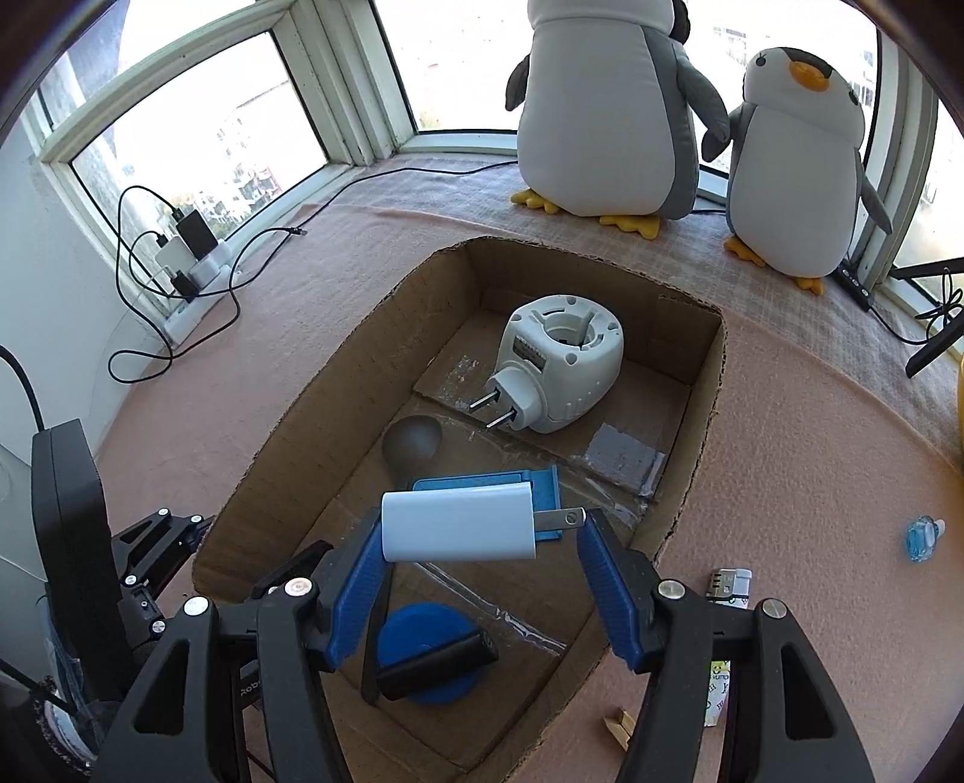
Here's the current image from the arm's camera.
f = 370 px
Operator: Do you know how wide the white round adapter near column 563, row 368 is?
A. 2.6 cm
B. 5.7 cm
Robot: B
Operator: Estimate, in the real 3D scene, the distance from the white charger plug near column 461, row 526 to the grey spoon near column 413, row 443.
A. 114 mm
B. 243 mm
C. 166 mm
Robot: A
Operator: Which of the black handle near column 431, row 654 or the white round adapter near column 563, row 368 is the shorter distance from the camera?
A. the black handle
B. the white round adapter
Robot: A
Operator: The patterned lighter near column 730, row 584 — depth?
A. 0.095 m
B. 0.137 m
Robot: B
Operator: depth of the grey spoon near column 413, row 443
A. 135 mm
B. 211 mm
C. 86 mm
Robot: B
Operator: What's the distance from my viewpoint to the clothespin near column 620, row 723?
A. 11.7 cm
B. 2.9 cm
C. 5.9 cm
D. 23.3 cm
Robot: A
